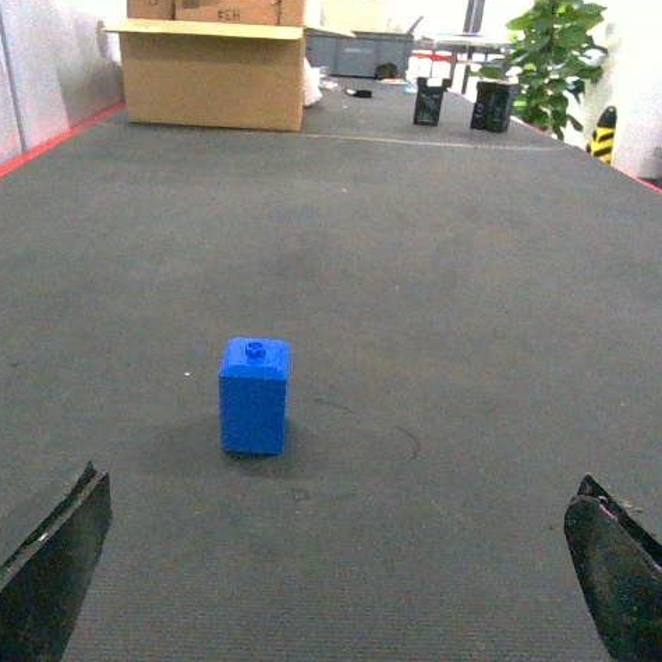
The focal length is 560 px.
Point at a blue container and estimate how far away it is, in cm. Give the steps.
Position in the image: (254, 363)
Edges: (249, 452), (255, 339)
Size in the image = sqrt((255 - 249)**2 + (452 - 339)**2) = 113 px
True size ~ 8.0 cm
Depth = focal length * true size / size in the image = 560 * 8.0 / 113 = 39.6 cm
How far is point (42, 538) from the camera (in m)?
0.080
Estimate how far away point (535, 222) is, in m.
0.906
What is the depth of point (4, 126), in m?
1.080
